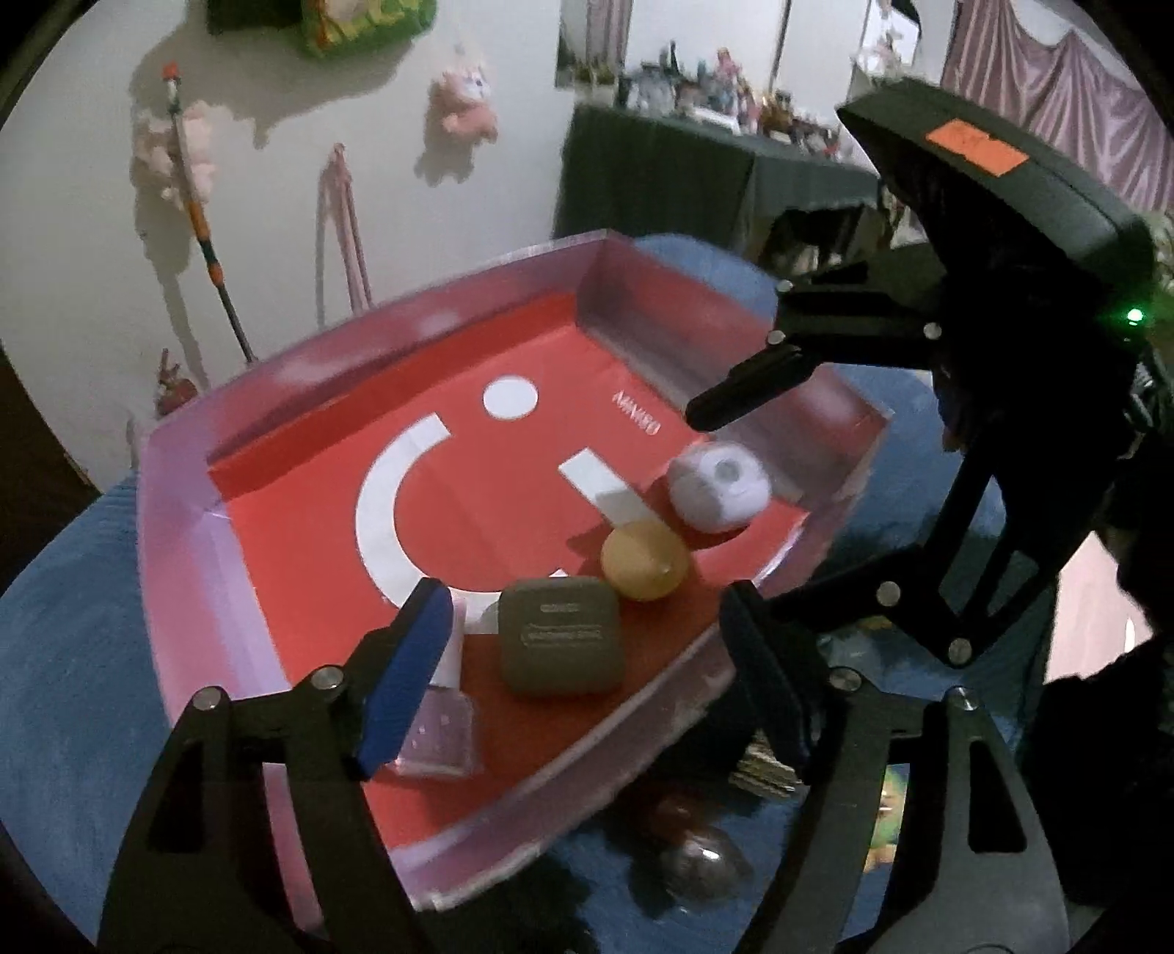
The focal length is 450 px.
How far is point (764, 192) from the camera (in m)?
0.952
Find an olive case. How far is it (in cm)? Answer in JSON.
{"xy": [561, 634], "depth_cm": 16.4}
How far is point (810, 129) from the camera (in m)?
1.230
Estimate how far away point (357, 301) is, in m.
1.141
